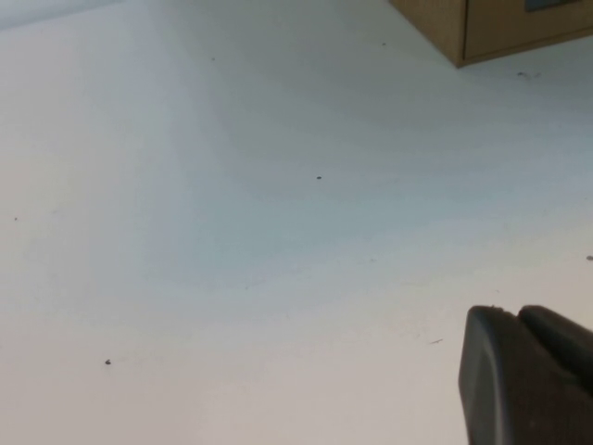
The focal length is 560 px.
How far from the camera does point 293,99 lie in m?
0.42

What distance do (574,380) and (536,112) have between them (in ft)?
1.06

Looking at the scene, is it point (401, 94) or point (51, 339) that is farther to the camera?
point (401, 94)

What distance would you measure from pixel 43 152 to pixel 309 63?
0.708 ft

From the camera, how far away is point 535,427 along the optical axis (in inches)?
2.79

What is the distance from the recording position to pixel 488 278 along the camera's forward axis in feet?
0.90

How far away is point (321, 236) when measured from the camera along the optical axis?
0.31 metres

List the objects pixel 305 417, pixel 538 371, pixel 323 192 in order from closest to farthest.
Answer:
1. pixel 538 371
2. pixel 305 417
3. pixel 323 192

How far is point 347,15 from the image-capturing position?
516mm

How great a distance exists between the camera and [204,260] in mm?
306

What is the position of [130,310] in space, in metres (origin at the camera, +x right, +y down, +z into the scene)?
(-0.082, 0.041, 0.287)

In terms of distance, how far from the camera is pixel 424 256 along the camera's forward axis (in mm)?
288

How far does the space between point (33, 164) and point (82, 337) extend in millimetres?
175

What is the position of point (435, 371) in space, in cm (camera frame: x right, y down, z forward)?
(6.2, 6.0, 24.1)

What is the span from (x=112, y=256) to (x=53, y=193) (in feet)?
0.28

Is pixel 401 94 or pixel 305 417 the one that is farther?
pixel 401 94

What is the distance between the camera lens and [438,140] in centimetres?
36.0

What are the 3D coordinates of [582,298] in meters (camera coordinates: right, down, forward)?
(0.133, 0.031, 0.258)

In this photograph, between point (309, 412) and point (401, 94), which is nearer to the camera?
point (309, 412)

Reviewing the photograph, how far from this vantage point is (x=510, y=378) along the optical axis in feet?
0.28

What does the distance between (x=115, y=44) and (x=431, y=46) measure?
0.29m

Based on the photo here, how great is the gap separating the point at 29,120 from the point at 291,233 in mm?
261

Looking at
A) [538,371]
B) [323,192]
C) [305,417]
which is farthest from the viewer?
[323,192]
